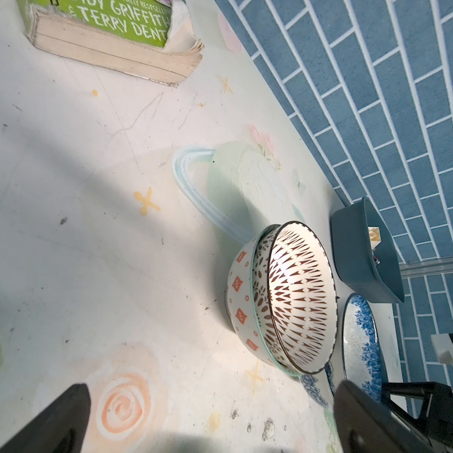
- Which side of the fingers is the patterned outer bowl located at [239, 302] on, and how far over? A rough figure will do.
- right by 22 mm
- Along the direction of approach, how far does the patterned outer bowl located at [239, 302] lie ahead of the tips? A rough figure will do.
- 87 mm
